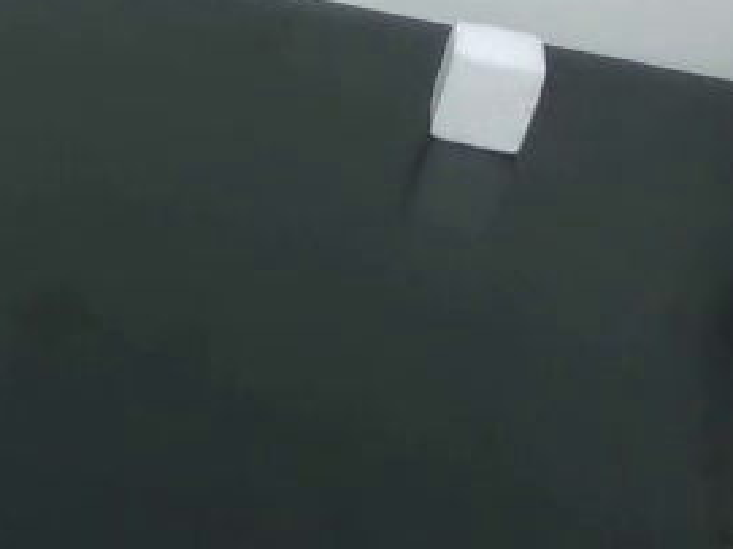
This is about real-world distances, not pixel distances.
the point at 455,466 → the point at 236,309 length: 8.3 cm.
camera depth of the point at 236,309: 48.2 cm.
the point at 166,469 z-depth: 41.5 cm.
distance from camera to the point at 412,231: 54.2 cm.
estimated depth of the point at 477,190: 57.4 cm.
